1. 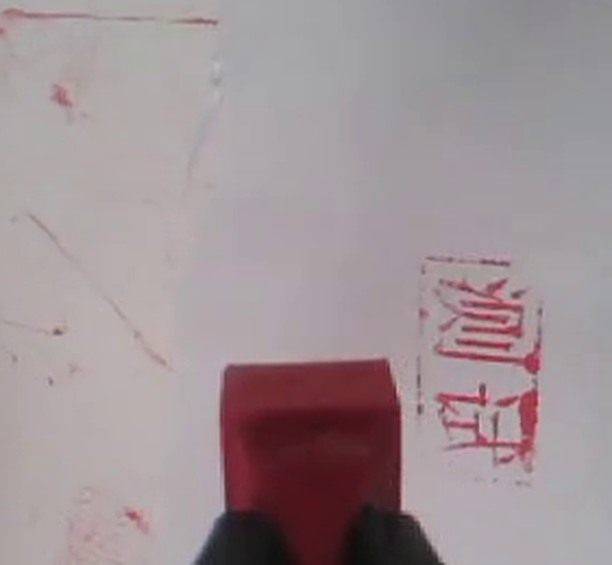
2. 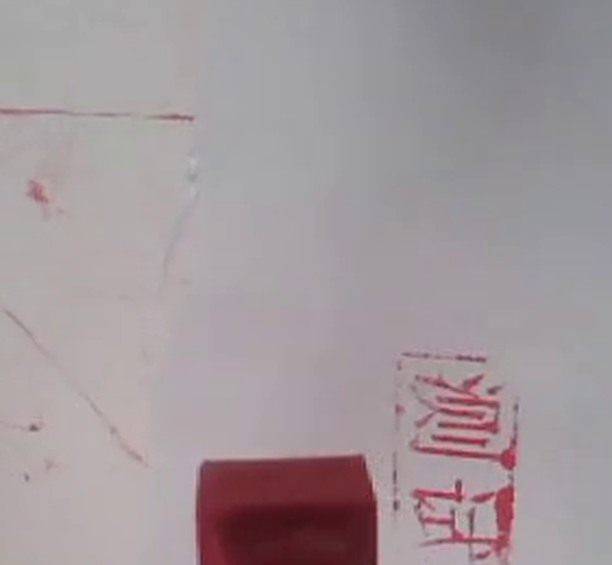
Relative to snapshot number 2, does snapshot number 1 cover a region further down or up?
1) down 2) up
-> 1) down
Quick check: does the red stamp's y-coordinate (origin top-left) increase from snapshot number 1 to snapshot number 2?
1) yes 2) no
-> 1) yes
